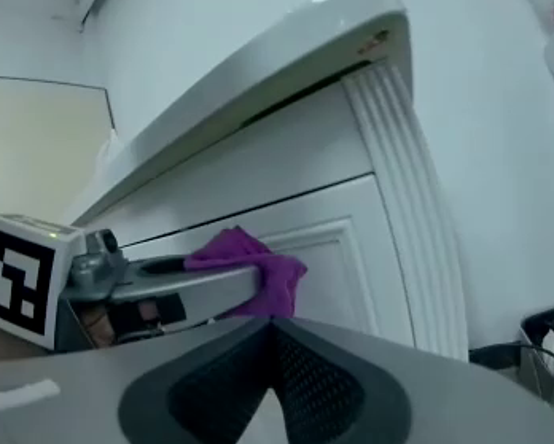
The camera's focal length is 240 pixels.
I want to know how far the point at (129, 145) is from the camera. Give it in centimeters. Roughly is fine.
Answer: 31cm
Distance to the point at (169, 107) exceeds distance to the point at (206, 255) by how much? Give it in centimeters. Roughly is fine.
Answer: 6cm
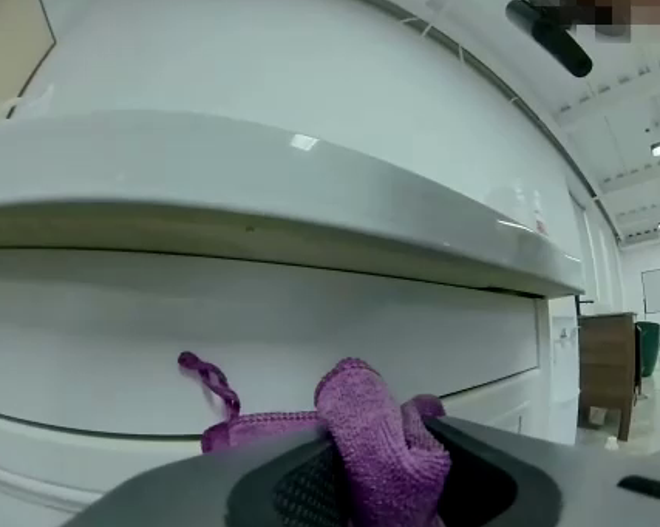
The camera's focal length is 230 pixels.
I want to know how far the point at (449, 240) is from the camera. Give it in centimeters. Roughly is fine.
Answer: 11cm
